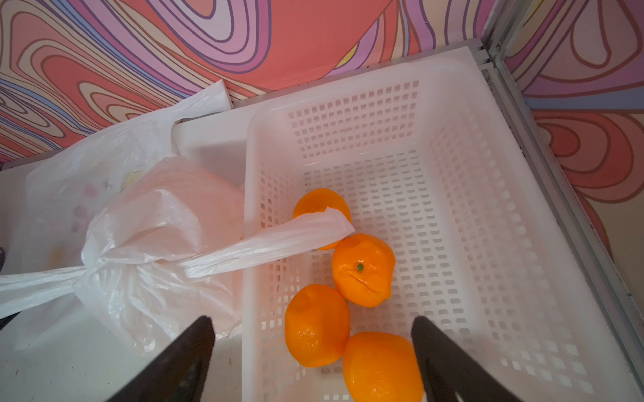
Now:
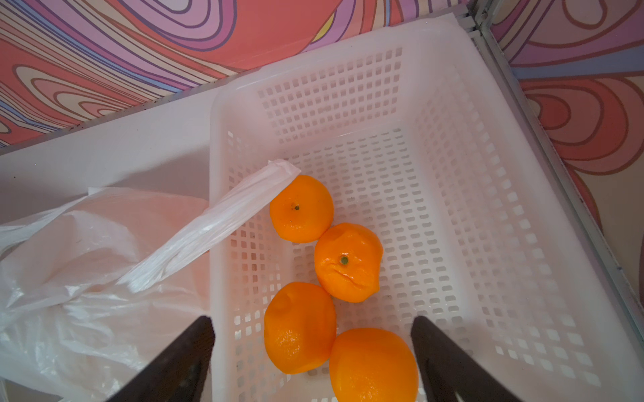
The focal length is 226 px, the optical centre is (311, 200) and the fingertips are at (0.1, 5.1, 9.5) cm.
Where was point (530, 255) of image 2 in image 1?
[532, 271]
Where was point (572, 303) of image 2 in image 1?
[569, 316]
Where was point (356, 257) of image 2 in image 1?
[371, 264]
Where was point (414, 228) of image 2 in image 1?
[426, 243]
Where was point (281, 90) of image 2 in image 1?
[308, 112]
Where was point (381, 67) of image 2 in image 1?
[399, 96]
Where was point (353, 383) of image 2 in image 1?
[365, 376]
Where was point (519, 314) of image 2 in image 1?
[522, 327]
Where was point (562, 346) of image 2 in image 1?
[560, 357]
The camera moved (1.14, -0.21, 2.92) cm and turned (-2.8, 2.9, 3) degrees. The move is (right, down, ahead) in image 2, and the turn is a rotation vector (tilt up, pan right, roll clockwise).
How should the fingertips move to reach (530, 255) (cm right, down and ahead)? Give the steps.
Same point in image 1: (532, 271)
Lens distortion: small
With the camera's turn undone = (532, 271) rotated by (2.8, -2.9, -3) degrees = (511, 245)
Shift in x = 511 - 530 = -19 px
Pixels from centre = 511 - 311 = 200 px
Depth = (focal length · move right - pixels from centre · move ahead) / shift = (226 · 1.14 - 200 · 2.92) / (-19) = (257.64 - 584) / (-19) = -326.36 / (-19) = 17.2 cm
Right of the camera ≈ 16.8 cm
Down from the camera ≈ 3.9 cm
Offset = (right, down, depth) - fingertips = (16.8, 3.9, 17.2) - (0.1, 5.1, 9.5) = (16.7, -1.2, 7.7) cm
Would the fingertips close on that exact spot? no
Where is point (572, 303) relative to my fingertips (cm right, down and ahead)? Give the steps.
Same point in image 1: (569, 316)
Lens distortion: small
With the camera's turn undone = (569, 316) rotated by (2.8, -2.9, -3) degrees = (544, 284)
Shift in x = 544 - 572 = -28 px
Pixels from centre = 544 - 311 = 233 px
Depth = (focal length · move right - pixels from centre · move ahead) / shift = (226 · 1.14 - 233 · 2.92) / (-28) = (257.64 - 680.36) / (-28) = -422.72 / (-28) = 15.1 cm
Right of the camera ≈ 17.5 cm
Down from the camera ≈ 6.4 cm
Offset = (right, down, depth) - fingertips = (17.5, 6.4, 15.1) - (0.1, 5.1, 9.5) = (17.4, 1.3, 5.6) cm
Would the fingertips close on that exact spot? no
